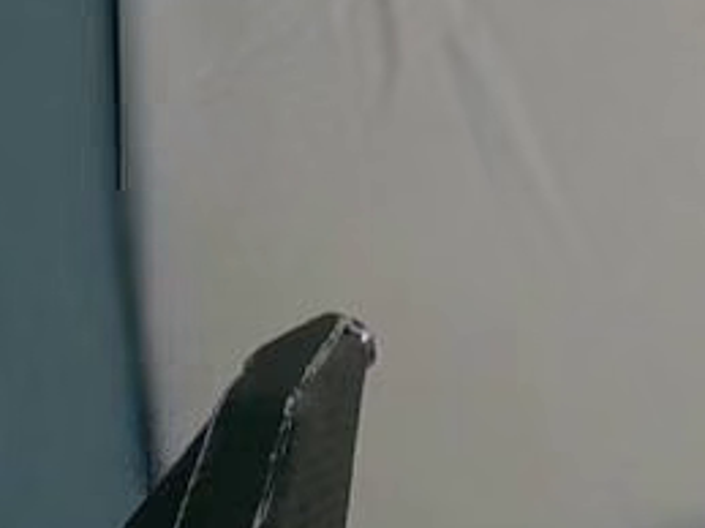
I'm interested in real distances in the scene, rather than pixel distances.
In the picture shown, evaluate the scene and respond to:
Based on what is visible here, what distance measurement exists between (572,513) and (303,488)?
0.940 feet

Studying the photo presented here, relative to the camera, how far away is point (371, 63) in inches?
18.14

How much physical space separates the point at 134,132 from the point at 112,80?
0.056 metres

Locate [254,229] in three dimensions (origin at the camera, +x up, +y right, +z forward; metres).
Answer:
(0.014, -0.037, 0.430)

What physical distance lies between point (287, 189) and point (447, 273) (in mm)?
75

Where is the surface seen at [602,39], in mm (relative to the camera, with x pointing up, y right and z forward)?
(95, 105, 443)

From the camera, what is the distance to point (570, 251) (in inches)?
15.78

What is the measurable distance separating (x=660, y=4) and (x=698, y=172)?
0.086 meters

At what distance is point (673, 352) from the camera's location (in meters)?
0.373

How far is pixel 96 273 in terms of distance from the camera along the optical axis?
1.423 feet

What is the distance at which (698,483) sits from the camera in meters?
0.351

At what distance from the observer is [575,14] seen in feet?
1.485

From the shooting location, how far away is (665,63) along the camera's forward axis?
43.1cm

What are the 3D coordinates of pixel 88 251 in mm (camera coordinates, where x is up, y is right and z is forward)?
(5, -98, 430)

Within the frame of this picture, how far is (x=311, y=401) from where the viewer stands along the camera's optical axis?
92 millimetres

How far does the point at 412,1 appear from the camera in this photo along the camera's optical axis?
0.474 metres

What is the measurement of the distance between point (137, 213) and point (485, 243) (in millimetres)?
139
